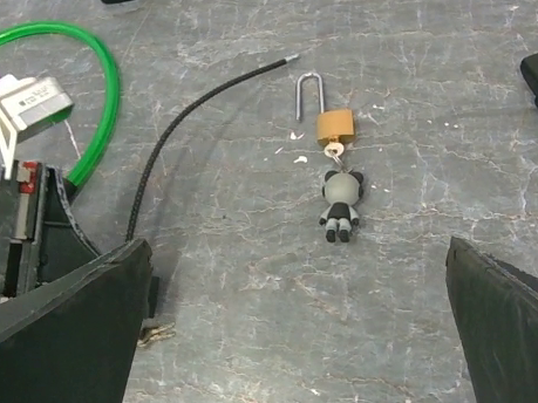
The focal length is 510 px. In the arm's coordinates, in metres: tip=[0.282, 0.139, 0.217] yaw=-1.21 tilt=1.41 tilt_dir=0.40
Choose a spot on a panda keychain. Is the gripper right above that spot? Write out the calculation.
Panda keychain: at (342, 202)
Spot straight below the gripper: (375, 373)
Gap right in the image ≈ -0.014 m
Gap up in the image ≈ 0.120 m
Image right, in the arm's axes = (cos(yaw), sin(yaw)) = (cos(-1.21), sin(-1.21)) = (0.353, -0.936)
Image up, in the arm's axes = (-sin(yaw), cos(yaw)) = (0.936, 0.353)
Move = gap right × image right + gap up × image up = -0.014 × (0.353, -0.936) + 0.120 × (0.936, 0.353) = (0.107, 0.055) m
Target = tip + move = (0.282, 0.139) + (0.107, 0.055) = (0.389, 0.194) m
Length of the move = √(0.107² + 0.055²) = 0.120 m
Lined up (within 0.02 m)? 0.120 ≥ 0.02, so no
